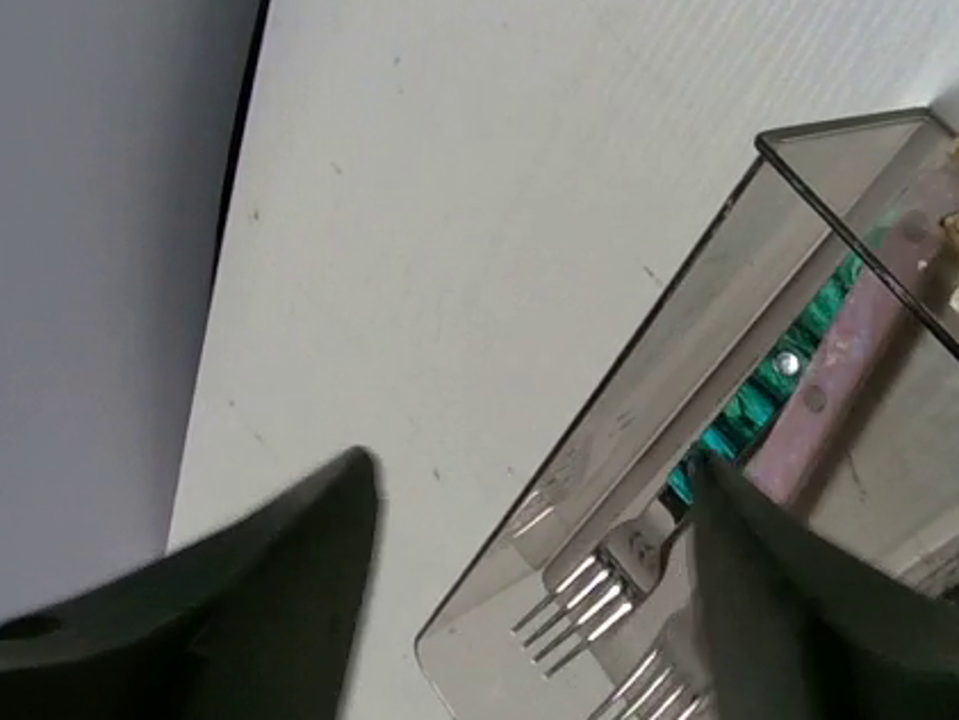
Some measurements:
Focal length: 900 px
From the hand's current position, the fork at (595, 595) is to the right.
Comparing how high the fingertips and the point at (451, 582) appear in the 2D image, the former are higher.
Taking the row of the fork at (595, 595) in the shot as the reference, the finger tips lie above it.
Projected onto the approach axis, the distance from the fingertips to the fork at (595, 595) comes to 6.0 cm.
